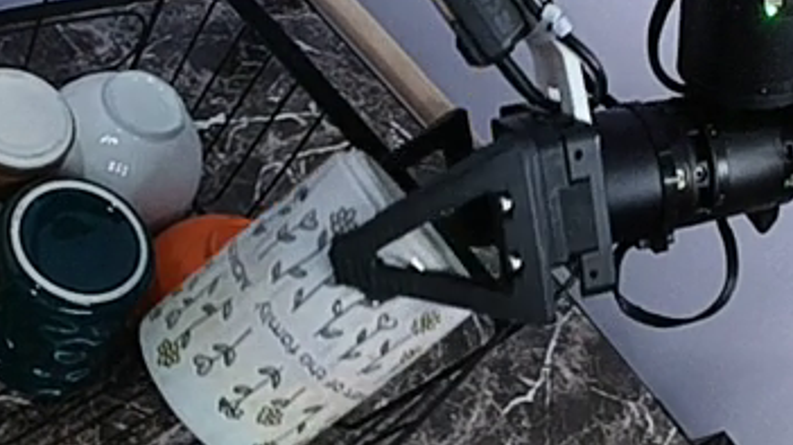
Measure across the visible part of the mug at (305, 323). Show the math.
Actual size ≈ 8.2 cm
Edges: (237, 238), (365, 399)
Size in the image = sqrt((365 - 237)^2 + (399 - 238)^2) = 206 px
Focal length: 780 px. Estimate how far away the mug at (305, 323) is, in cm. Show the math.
Distance from the camera = focal length * actual size / size in the image = 780 * 8.2 / 206 = 31.0 cm
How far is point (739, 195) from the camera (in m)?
0.295
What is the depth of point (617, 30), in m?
0.725
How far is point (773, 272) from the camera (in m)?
0.705
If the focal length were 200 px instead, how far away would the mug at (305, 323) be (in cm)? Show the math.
Distance from the camera = focal length * actual size / size in the image = 200 * 8.2 / 206 = 8.0 cm
